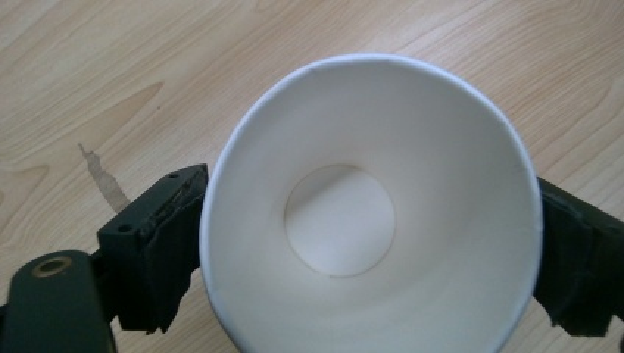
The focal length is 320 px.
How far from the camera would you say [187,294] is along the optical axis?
0.15 metres

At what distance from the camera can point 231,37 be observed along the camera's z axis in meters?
0.17

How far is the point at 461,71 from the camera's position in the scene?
0.17 meters

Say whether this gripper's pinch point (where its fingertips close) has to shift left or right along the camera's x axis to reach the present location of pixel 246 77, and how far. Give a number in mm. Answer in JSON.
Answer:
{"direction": "left", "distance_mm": 44}

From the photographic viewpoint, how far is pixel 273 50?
17.1 cm

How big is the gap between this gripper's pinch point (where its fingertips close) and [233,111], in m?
0.08

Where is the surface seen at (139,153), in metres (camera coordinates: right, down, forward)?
(-0.088, -0.012, 0.163)

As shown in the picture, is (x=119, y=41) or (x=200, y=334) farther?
(x=119, y=41)

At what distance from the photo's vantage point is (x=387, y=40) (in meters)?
0.17

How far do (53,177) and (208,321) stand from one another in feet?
0.35

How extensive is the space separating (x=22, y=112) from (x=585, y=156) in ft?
0.96

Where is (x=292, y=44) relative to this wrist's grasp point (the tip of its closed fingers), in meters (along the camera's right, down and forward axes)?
(-0.020, -0.078, 0.058)

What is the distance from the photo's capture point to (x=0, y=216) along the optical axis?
158 mm

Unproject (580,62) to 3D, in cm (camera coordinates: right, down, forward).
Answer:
(14.3, -6.1, 16.9)

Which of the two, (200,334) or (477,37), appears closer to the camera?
(200,334)

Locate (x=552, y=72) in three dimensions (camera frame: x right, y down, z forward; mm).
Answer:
(128, -55, 169)

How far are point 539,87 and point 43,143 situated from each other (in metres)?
0.26

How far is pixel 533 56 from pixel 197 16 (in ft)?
0.60

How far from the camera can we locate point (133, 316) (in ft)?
0.22

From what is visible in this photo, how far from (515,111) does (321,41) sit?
108mm

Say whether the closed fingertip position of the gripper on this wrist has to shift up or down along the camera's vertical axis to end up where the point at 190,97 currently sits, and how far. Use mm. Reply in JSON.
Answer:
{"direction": "up", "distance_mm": 49}

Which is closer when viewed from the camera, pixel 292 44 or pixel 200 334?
pixel 200 334

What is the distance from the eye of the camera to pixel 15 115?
0.544 ft

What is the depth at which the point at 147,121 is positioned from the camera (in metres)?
0.17

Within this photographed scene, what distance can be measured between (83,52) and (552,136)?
25.2 centimetres
